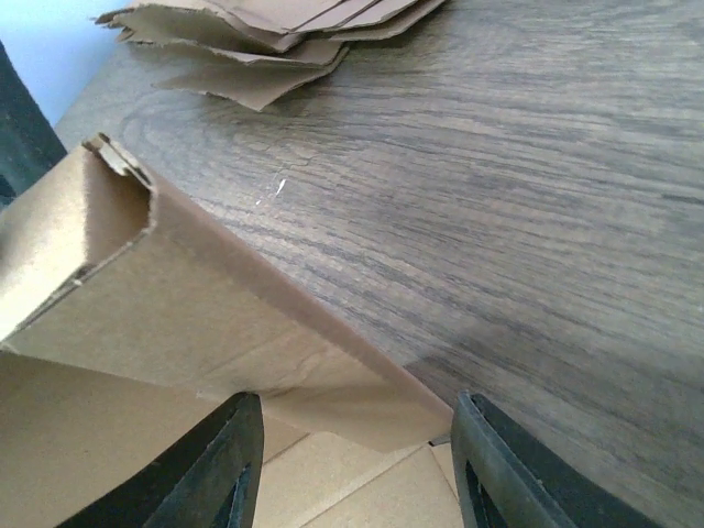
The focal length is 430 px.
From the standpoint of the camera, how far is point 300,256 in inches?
8.82

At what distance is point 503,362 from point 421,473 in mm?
47

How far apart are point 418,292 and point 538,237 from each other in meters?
0.051

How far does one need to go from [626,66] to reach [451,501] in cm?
18.3

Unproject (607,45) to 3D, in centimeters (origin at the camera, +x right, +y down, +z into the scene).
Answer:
(11.3, -9.6, 18.6)

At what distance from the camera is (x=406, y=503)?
143mm

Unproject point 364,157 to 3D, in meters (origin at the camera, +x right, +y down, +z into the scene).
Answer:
(0.008, -0.058, 0.234)

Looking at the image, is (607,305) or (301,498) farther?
(301,498)

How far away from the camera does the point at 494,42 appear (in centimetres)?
22.3

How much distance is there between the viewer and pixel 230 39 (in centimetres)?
28.7

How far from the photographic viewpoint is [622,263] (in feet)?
0.471

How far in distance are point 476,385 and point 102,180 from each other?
131 mm

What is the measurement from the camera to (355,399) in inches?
4.30

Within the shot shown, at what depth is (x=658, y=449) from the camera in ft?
0.386

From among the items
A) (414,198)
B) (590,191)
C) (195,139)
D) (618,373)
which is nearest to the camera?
(618,373)

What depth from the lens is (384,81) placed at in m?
0.255

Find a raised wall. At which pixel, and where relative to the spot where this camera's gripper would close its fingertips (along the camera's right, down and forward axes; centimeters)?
[165,296], offset (-2.9, -3.0, -3.1)

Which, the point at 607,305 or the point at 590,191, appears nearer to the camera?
the point at 607,305
